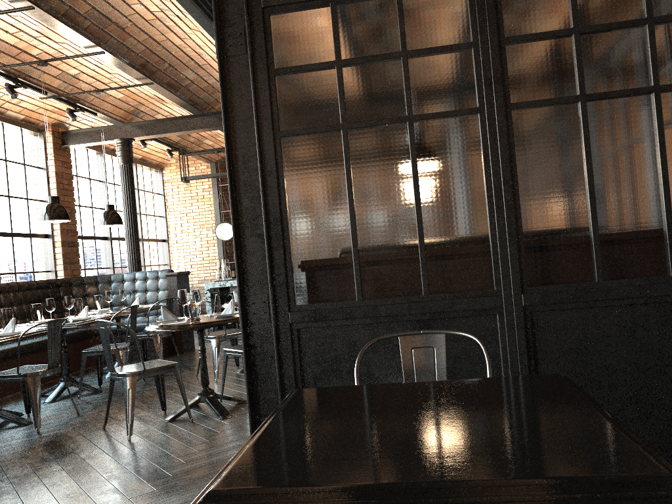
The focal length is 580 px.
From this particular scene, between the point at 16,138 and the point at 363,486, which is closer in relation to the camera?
the point at 363,486

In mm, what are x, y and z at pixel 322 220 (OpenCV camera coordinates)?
(-64, -152, 2772)

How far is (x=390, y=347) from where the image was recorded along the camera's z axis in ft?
8.94

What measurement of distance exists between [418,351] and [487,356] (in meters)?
0.27

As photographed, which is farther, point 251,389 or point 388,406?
point 251,389

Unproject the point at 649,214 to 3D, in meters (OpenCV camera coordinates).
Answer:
(1.38, -0.16, 2.57)

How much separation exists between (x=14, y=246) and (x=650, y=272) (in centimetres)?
809

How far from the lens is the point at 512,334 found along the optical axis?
2627mm

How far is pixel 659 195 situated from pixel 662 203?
37 mm

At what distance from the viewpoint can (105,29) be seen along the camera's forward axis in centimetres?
571

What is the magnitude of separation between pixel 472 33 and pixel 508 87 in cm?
30

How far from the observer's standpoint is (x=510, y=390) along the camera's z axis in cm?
156

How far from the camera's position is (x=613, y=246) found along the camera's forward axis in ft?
8.50

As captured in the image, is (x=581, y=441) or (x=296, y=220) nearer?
(x=581, y=441)

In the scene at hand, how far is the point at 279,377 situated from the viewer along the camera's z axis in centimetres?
276

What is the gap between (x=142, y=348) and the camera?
25.6 ft

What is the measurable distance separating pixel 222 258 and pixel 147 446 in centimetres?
908

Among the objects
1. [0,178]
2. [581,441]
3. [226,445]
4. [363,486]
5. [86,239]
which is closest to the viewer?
[363,486]

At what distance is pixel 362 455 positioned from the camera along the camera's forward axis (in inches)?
45.4

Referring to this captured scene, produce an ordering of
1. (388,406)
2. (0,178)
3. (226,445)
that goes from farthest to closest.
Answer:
1. (0,178)
2. (226,445)
3. (388,406)

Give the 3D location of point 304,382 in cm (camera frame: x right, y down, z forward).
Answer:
(-15, 63, 278)

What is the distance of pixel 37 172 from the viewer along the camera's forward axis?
878cm

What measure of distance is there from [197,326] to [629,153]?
3080 mm
